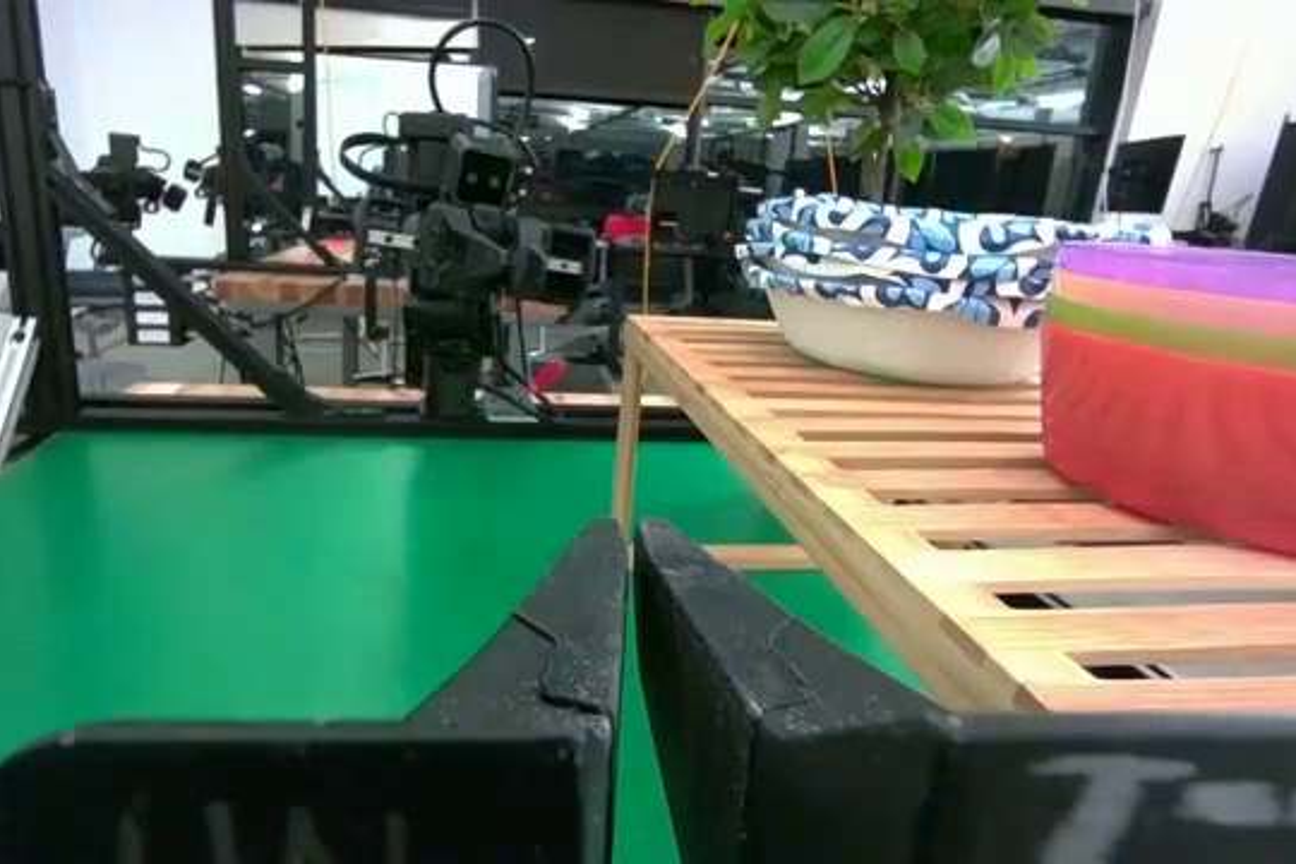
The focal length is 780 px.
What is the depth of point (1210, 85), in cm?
364.7
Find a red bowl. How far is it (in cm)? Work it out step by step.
Pixel: (1194, 435)
Opposite edges: (1176, 524), (1208, 361)
Span in pixels = sqrt((1208 - 1176)^2 + (524 - 361)^2) = 166 px
Physical span ≈ 4.2 cm
Distance = focal length * physical span / span in pixels = 780 * 4.2 / 166 = 19.7 cm
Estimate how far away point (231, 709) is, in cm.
36.2
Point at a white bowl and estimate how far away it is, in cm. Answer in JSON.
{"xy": [913, 346], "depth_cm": 31.4}
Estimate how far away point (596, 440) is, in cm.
78.7
